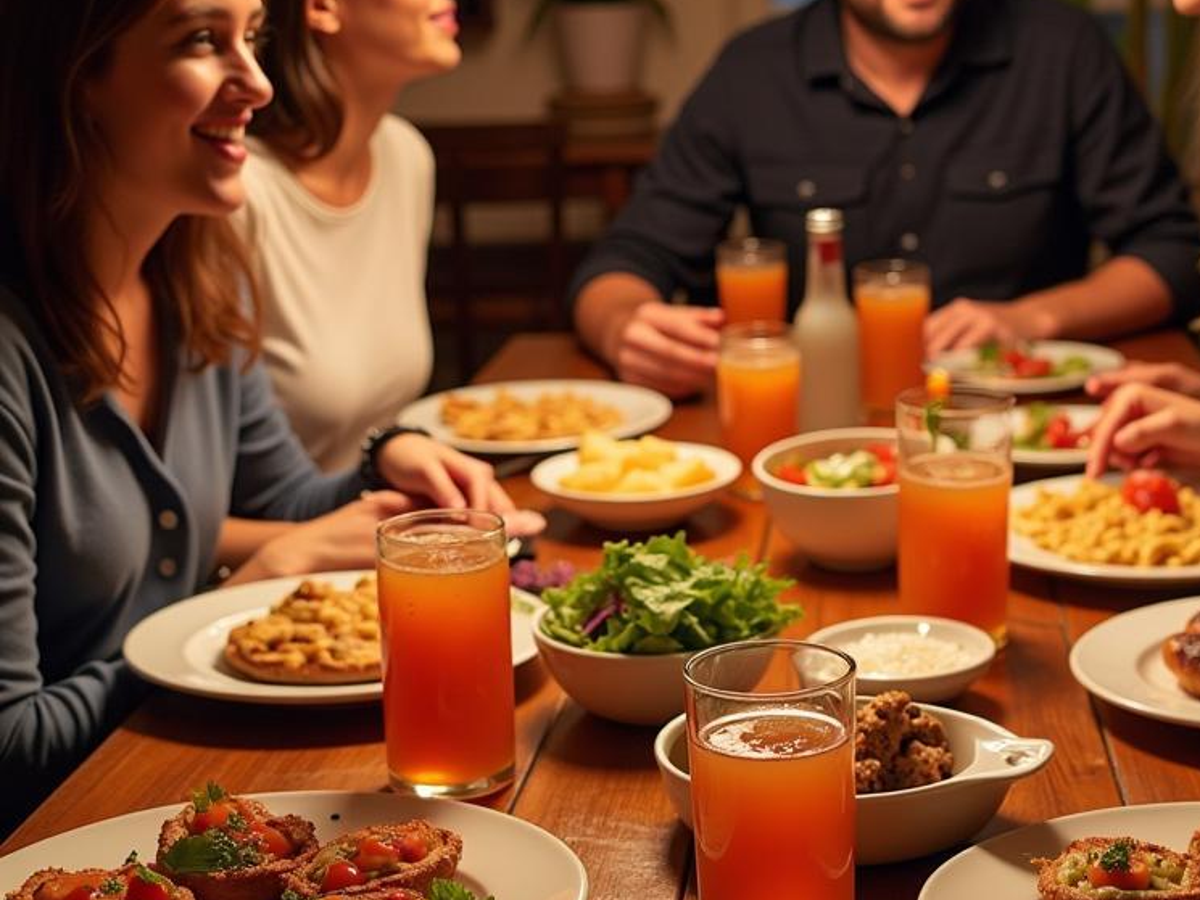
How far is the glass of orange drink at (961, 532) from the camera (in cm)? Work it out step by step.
Edge pixels: (953, 390), (953, 619)
Real size ≈ 19.1 cm
Size in the image = 619 − 390 = 229 px
Focal length ≈ 2050 px
Depth = focal length × real size / size in the image = 2050 × 19.1 / 229 = 171.0 cm
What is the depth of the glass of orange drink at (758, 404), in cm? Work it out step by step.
Edge pixels: (749, 330), (749, 463)
Real size ≈ 14.9 cm
Size in the image = 463 − 330 = 133 px
Depth = focal length × real size / size in the image = 2050 × 14.9 / 133 = 229.7 cm
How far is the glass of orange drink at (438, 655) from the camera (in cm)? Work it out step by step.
Edge pixels: (440, 510), (453, 798)
Real size ≈ 19.6 cm
Size in the image = √((453 − 440)² + (798 − 510)²) = 288 px
Depth = focal length × real size / size in the image = 2050 × 19.6 / 288 = 139.5 cm
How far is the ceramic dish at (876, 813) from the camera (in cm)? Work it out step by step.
Edge pixels: (660, 776), (1052, 755)
Real size ≈ 24.3 cm
Size in the image = √((1052 − 660)² + (776 − 755)²) = 393 px
Depth = focal length × real size / size in the image = 2050 × 24.3 / 393 = 126.8 cm
